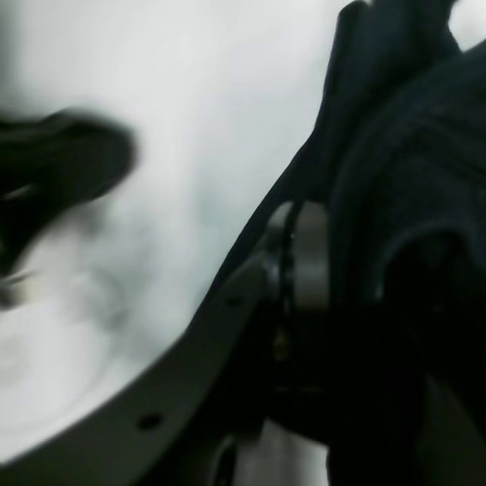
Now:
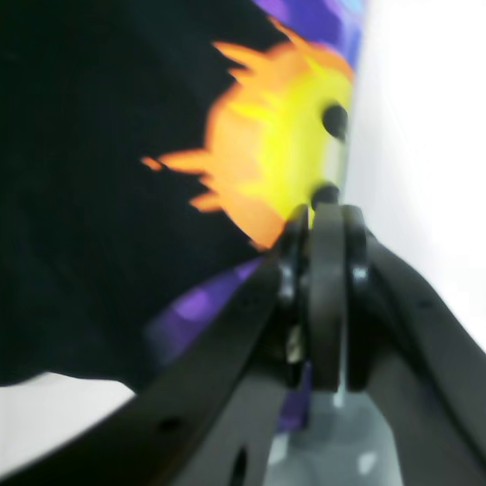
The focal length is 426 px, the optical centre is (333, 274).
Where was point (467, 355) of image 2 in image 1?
on the gripper
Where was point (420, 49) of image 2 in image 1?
out of view
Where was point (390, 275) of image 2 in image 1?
on the gripper
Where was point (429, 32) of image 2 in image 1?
out of view
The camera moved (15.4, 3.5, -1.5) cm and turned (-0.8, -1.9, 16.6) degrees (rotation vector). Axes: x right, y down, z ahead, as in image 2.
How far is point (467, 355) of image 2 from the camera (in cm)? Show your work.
Match in image 1: it moves with the camera, so can't triangulate
Depth ≈ 7.1 cm
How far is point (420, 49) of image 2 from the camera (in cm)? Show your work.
Match in image 1: out of view, so can't triangulate
Depth ≈ 17.8 cm
